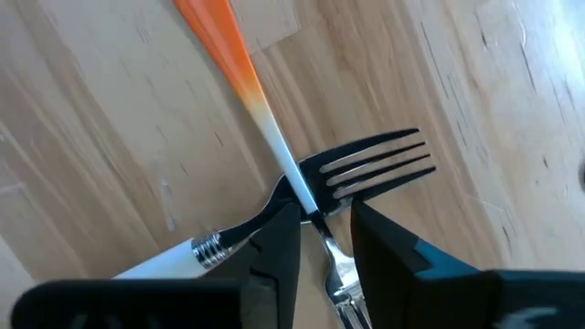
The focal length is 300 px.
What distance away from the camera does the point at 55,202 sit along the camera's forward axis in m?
0.105

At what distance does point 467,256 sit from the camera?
0.410ft

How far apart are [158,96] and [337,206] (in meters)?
0.077

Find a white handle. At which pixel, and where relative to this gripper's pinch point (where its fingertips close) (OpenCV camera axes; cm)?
(169, 263), offset (-5.7, 1.7, -0.2)

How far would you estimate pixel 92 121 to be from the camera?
103 millimetres

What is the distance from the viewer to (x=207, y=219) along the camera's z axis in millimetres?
112

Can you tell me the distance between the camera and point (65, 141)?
10.3 centimetres

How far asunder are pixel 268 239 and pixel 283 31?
0.074 metres

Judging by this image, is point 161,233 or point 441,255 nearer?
point 441,255

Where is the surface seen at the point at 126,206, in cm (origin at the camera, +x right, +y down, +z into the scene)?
(-6.3, 1.6, 10.8)

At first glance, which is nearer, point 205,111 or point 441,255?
point 441,255

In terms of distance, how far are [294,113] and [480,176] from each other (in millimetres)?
81

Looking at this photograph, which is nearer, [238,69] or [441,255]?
[441,255]

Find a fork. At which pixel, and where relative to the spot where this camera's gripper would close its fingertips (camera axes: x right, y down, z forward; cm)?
(315, 177), offset (-0.4, -1.3, 0.4)

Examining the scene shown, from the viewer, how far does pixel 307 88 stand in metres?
0.110

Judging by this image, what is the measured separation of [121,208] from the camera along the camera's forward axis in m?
0.108

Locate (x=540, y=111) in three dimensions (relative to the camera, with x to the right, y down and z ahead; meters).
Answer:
(0.100, -0.022, 0.121)

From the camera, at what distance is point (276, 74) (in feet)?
0.354

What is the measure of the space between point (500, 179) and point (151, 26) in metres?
0.147
